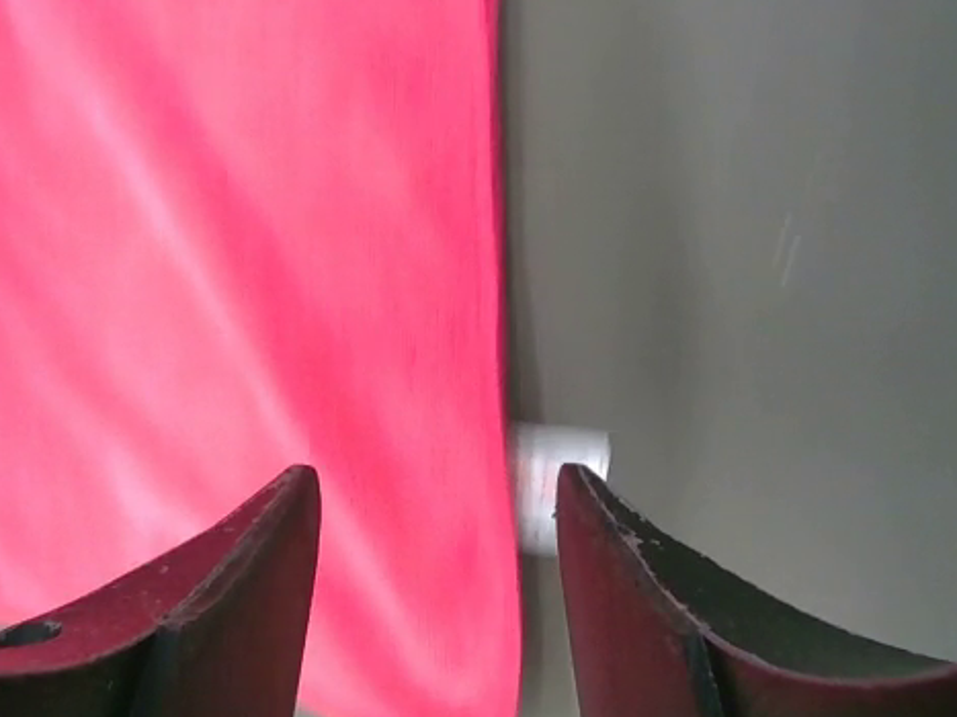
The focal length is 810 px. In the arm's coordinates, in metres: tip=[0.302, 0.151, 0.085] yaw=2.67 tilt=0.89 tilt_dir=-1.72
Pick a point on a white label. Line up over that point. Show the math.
White label: at (542, 447)
Spot straight below the gripper: (538, 439)
Error right in the picture ≈ 0.001 m
Error up in the picture ≈ -0.002 m
Picture right, in the arm's axes = (cos(yaw), sin(yaw)) = (cos(2.67), sin(2.67)) = (-0.891, 0.454)
Picture up, in the arm's axes = (-sin(yaw), cos(yaw)) = (-0.454, -0.891)
Move = error right × picture right + error up × picture up = 0.001 × (-0.891, 0.454) + (-0.002) × (-0.454, -0.891) = (0.000, 0.002) m
Target = tip + move = (0.302, 0.151) + (0.000, 0.002) = (0.302, 0.153) m
Length of the move = √(0.000² + 0.002²) = 0.002 m
Lined up already (within 0.02 m)? 0.002 < 0.02, so yes
